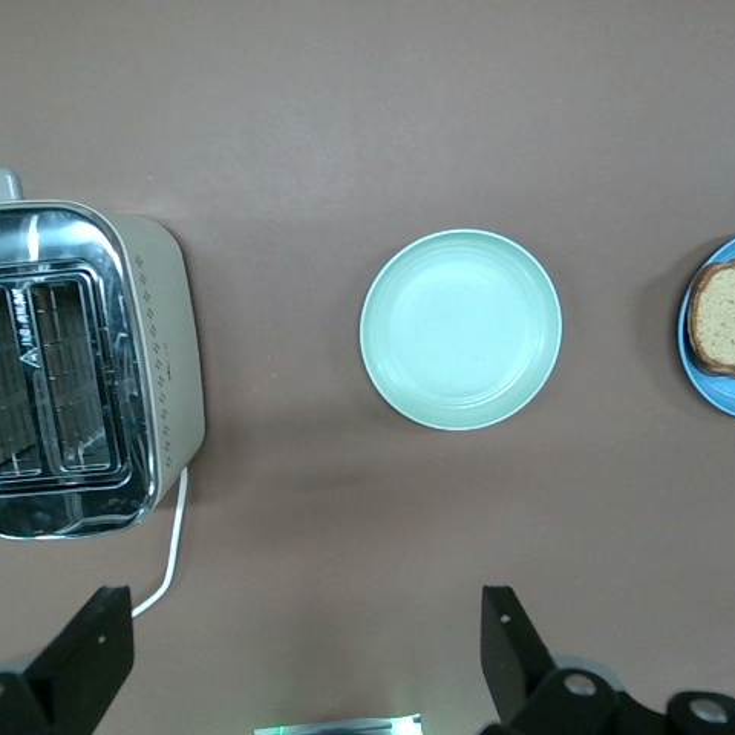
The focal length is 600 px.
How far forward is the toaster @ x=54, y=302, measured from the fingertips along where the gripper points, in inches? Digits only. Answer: 10.6
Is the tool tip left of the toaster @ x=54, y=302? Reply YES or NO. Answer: NO
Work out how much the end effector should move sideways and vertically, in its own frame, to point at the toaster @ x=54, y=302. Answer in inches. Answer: left by 7.9, then up by 3.6
